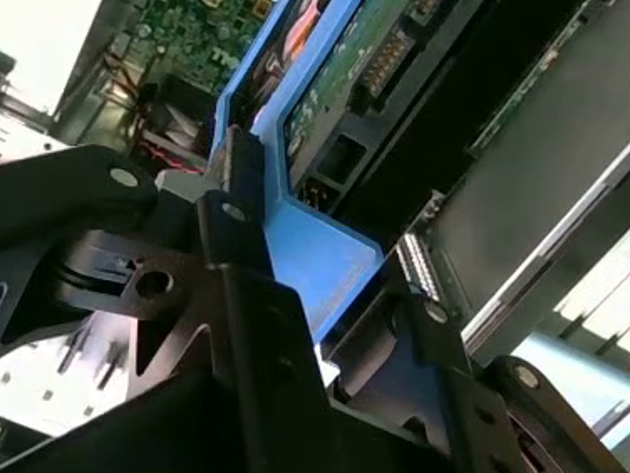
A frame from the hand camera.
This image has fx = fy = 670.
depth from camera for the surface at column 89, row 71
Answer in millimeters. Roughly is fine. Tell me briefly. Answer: Roughly 349 mm.
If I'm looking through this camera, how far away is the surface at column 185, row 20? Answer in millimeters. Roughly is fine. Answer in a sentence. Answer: The depth is 412 mm.
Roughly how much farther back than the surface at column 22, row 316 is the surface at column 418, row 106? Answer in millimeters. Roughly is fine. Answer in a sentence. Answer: It's 36 mm farther away.
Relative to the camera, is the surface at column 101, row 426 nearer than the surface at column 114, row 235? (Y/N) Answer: Y.
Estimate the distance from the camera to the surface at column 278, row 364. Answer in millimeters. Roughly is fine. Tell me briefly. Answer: Estimated at 83 mm.
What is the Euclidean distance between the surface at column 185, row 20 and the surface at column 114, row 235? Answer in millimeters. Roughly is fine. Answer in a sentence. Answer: The distance is about 344 mm.
